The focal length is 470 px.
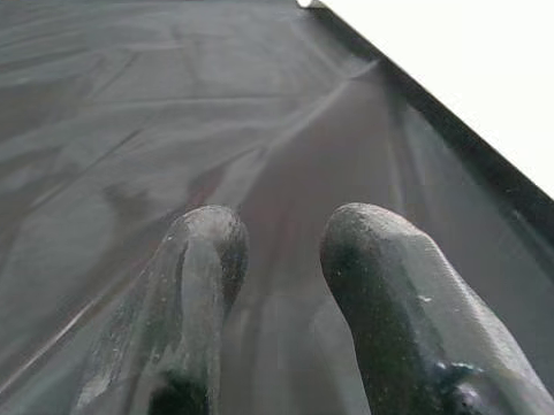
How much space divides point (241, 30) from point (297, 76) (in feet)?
0.372

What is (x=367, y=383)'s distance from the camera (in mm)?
79

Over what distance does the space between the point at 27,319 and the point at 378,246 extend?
15.9 cm

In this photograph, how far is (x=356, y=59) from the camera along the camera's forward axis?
0.390 meters

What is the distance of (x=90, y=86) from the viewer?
0.316 m

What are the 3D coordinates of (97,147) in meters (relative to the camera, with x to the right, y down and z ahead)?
(-0.102, -0.034, 0.260)

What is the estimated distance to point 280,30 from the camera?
0.437 m

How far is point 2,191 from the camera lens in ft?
0.740

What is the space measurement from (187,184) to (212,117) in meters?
0.070

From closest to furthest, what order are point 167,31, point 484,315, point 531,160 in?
1. point 484,315
2. point 531,160
3. point 167,31

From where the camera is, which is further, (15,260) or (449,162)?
(449,162)

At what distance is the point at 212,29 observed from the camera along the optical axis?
0.433m

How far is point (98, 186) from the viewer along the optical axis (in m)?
0.234

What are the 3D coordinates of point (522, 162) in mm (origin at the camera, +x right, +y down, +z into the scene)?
(125, -23, 247)

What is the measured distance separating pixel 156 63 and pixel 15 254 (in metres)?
0.204

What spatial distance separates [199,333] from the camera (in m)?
0.061

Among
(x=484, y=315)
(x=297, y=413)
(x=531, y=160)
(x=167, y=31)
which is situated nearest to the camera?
(x=484, y=315)

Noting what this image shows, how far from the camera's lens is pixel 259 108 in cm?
30.7

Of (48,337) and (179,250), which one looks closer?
(179,250)

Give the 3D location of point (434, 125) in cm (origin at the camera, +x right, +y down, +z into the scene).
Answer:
(10.5, -5.5, 31.9)

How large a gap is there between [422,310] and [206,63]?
1.083ft

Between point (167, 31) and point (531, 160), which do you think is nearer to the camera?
point (531, 160)
